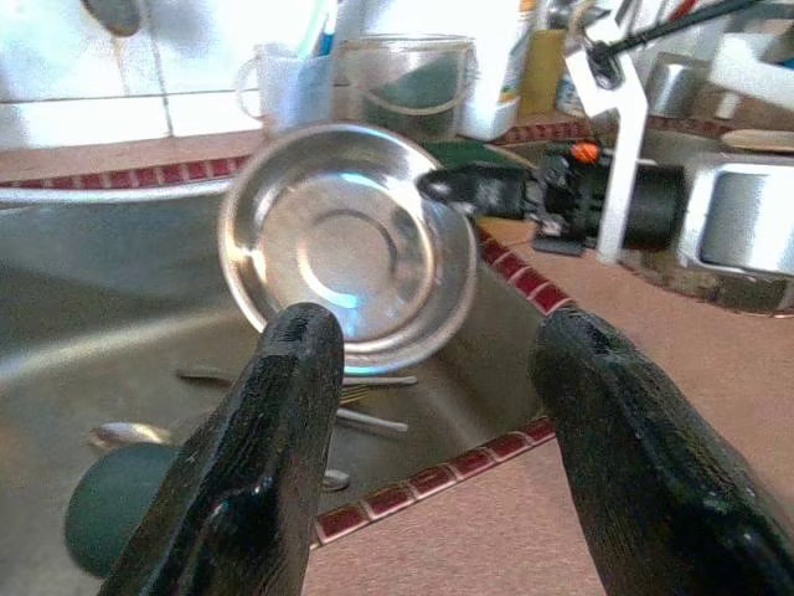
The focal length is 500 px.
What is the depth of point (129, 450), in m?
0.305
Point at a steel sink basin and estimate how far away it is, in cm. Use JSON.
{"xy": [114, 294], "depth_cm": 42.7}
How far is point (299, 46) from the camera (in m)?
0.418
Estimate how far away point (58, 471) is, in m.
0.360
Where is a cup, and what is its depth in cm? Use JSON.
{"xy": [293, 83], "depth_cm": 42.6}
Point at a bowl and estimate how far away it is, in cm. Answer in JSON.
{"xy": [326, 224], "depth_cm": 31.4}
